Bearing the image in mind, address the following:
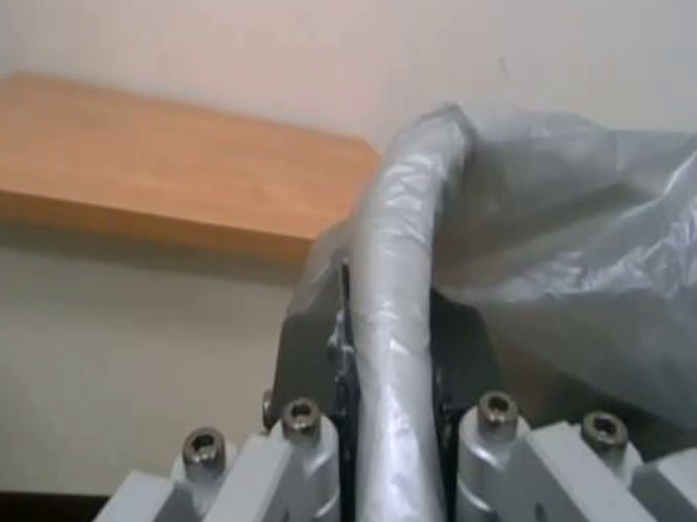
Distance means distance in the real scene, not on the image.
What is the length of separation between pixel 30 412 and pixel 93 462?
0.156 feet

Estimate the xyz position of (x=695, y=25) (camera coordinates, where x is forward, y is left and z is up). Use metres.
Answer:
(0.710, -0.477, 0.243)

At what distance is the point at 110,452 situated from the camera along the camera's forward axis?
34.2cm

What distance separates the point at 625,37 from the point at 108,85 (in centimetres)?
66.6

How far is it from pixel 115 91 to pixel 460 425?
1.902 ft

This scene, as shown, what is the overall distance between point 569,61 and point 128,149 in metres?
0.57

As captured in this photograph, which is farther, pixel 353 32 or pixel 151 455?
pixel 353 32

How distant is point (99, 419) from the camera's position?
334 mm

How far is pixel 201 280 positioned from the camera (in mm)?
320

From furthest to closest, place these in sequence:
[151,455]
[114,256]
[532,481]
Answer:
[151,455] > [114,256] > [532,481]

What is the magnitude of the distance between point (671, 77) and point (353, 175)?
1.767ft

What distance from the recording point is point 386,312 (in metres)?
0.12

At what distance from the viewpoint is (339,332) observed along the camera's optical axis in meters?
0.12

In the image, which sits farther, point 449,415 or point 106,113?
point 106,113

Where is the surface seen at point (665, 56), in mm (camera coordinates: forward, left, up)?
(718, -441, 214)

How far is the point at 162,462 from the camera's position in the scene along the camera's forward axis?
352 mm

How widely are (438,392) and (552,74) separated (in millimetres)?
675

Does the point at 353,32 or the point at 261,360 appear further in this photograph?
the point at 353,32

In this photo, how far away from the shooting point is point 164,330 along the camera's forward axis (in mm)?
326

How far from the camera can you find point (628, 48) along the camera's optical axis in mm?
705

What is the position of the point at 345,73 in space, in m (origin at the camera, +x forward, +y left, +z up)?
(0.637, 0.003, 0.175)

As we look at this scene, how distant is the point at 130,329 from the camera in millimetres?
321

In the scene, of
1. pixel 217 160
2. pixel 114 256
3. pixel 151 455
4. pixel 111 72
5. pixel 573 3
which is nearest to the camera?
pixel 114 256
